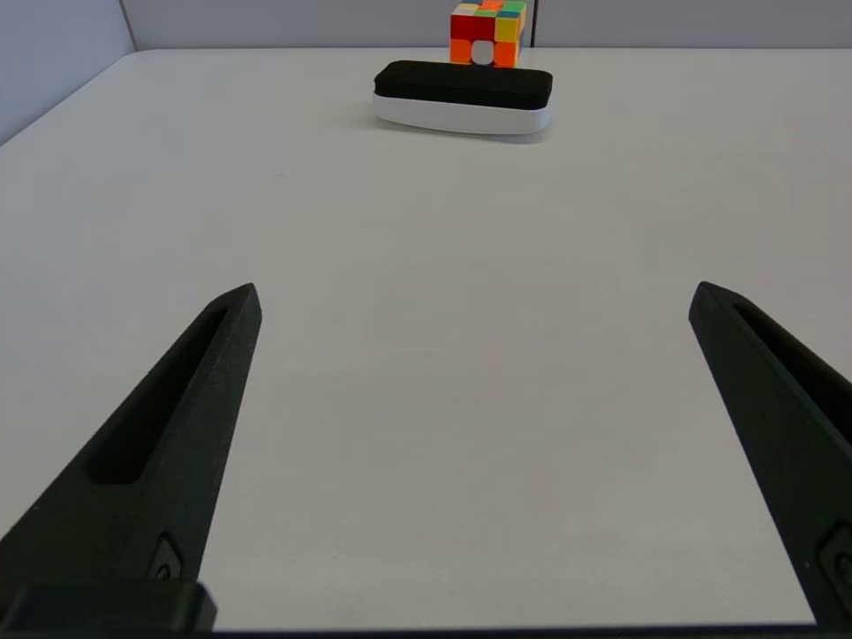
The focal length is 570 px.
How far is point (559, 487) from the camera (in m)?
0.20
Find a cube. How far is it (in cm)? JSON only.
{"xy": [496, 41], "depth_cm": 46.3}
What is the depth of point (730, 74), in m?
0.51
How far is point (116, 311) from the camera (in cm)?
27.0
